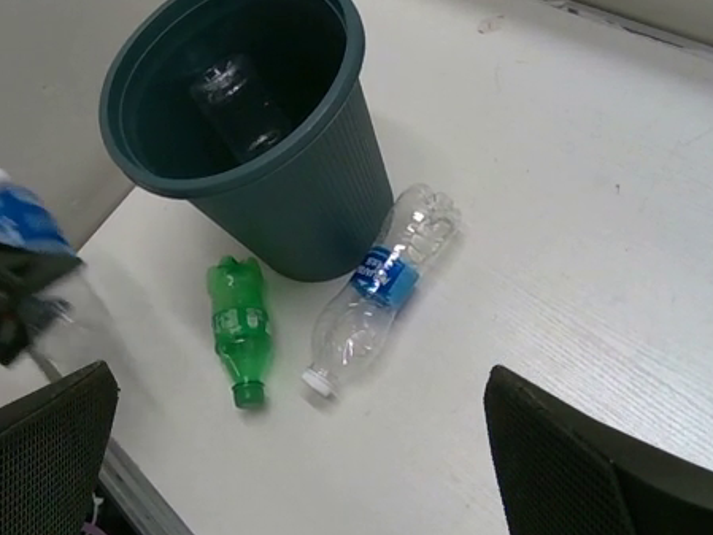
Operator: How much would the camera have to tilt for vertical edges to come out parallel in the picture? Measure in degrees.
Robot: 59°
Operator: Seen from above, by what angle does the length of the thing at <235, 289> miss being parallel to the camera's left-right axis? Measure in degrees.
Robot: 78°
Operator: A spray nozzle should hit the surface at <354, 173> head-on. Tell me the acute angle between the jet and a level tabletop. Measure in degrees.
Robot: 8°
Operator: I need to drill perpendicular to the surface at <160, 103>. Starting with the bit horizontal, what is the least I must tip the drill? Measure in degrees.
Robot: 13°
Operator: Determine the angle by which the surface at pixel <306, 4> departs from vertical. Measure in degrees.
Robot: 12°
